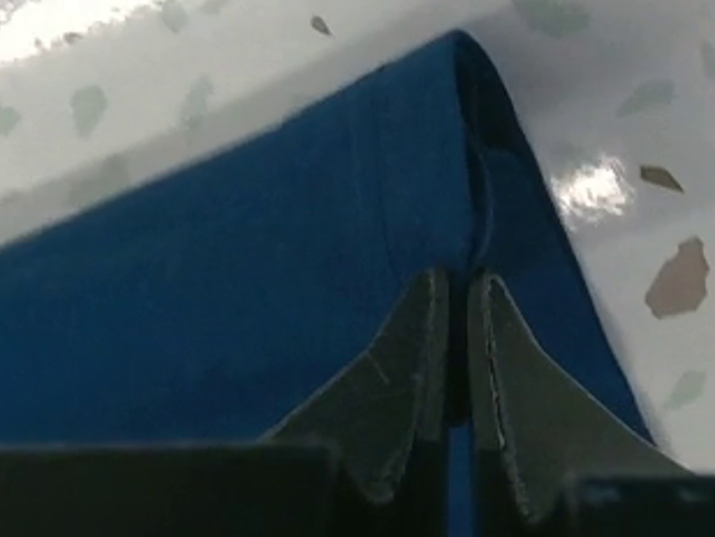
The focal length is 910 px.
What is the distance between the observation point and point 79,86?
23.5cm

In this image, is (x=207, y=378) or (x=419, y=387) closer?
(x=419, y=387)

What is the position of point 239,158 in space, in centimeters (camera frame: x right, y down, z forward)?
(-2.9, -2.7, 22.9)

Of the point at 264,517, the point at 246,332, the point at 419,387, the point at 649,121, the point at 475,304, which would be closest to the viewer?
the point at 264,517

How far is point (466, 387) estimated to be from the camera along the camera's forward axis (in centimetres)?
12.5

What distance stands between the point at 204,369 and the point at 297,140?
0.067m

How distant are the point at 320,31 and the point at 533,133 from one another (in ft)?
0.179

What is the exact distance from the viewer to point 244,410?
0.247m

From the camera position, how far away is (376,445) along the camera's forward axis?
0.267ft

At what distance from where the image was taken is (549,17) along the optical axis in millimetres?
192

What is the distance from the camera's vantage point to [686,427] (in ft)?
0.747

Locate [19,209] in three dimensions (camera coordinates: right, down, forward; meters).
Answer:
(-0.091, -0.017, 0.259)

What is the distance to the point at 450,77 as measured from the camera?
0.640 feet

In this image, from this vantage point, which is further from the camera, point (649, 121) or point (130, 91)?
point (130, 91)

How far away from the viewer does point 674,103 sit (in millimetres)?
192

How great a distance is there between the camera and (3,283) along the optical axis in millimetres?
267

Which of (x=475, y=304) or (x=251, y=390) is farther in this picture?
(x=251, y=390)

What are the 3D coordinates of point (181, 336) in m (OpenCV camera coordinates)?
(-0.045, 0.017, 0.246)

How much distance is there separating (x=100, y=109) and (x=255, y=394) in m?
0.083

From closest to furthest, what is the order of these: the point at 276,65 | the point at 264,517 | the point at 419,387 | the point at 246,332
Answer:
the point at 264,517
the point at 419,387
the point at 276,65
the point at 246,332

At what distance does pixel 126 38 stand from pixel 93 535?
0.207m

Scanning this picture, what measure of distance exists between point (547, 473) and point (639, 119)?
0.464 feet

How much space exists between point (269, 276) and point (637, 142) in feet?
0.315
